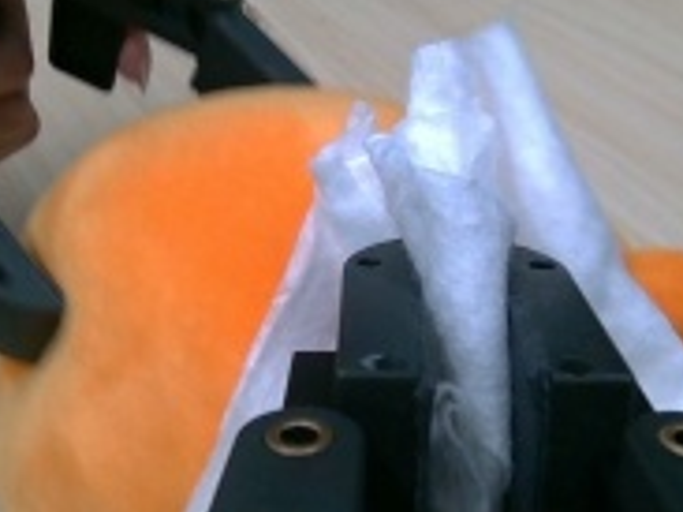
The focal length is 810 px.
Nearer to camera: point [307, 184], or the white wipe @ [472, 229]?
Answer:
the white wipe @ [472, 229]
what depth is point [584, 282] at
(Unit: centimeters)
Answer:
approximately 11.3 cm
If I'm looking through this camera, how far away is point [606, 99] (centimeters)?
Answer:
approximately 31.5 cm
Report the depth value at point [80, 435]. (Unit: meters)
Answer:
approximately 0.107 m
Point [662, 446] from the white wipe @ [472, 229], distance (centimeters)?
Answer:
approximately 3.7 cm
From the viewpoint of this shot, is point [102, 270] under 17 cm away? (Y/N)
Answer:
Y
